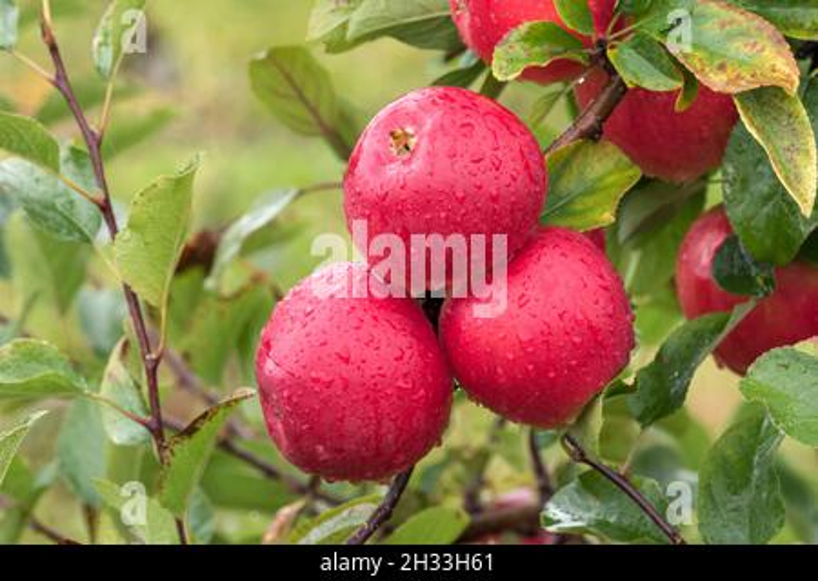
[request] Compute the depth of the apple cluster at (384,334) in camera coordinates.
[reply] 774 mm
[request] Need to know if the tree branch at (113,231) is further from the camera than the ripe red apple in background at (351,380). Reply YES or NO.
[reply] YES
[request] camera to the green leaf at (157,235) distance pls
[reply] 862 mm
[request] Using depth, how far is the tree branch at (113,231) from the apple cluster at (384,334)?
[reply] 182 mm
[request] Tell me the distance between the camera and the spot at (484,345).
[reply] 773 mm
[request] Say the depth of the spot at (322,405).
[reply] 774 mm
[request] I'd like the distance from the camera to the spot at (702,15).
[reply] 794 mm
